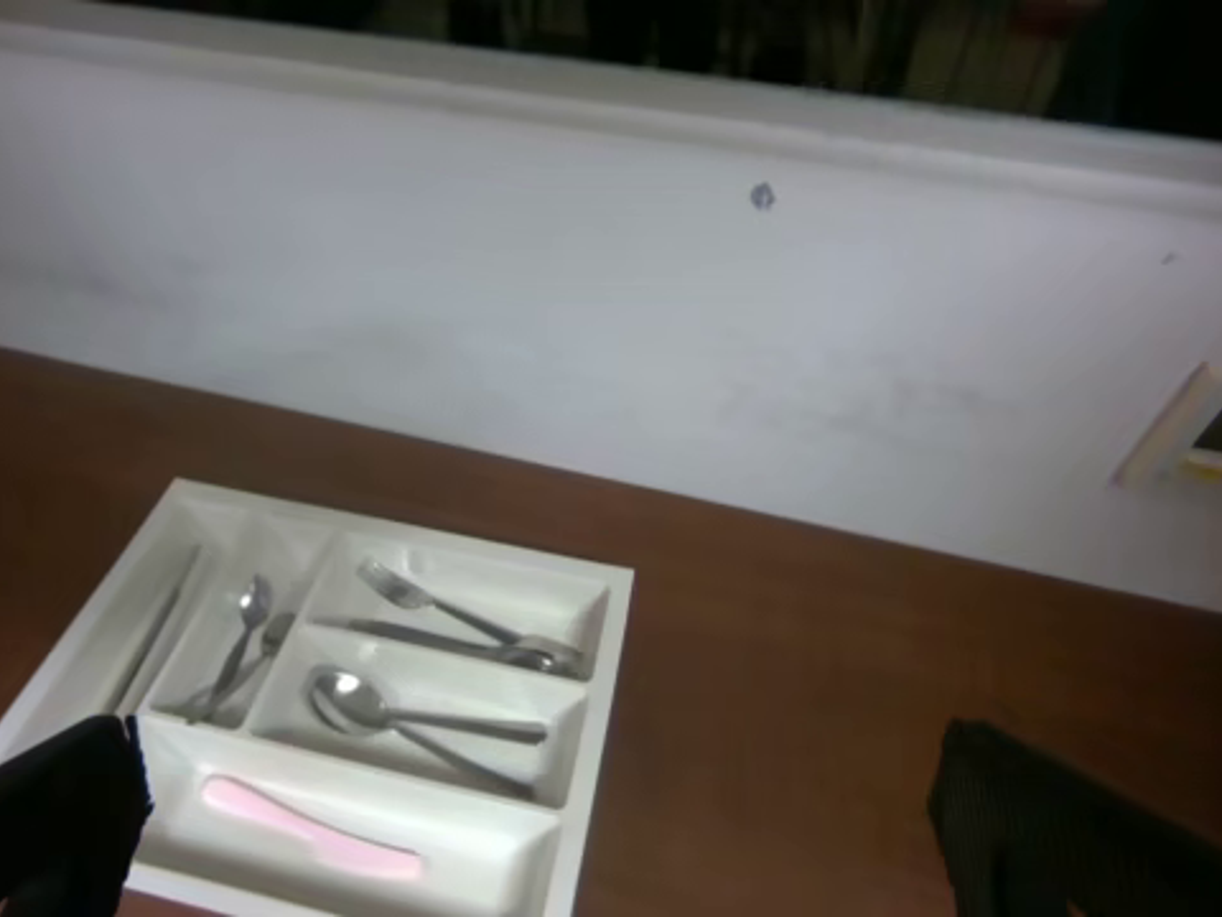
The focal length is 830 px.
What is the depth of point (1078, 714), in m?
0.685
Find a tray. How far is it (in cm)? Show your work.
Pixel: (602, 689)
Edge pixels: (42, 665), (599, 776)
Size in the image = √((599 - 42)² + (776 - 665)²) = 568 px
Physical size ≈ 43.7 cm
Depth = focal length × physical size / size in the image = 830 × 43.7 / 568 = 63.9 cm
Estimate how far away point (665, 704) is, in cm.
68.3
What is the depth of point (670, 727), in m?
0.668
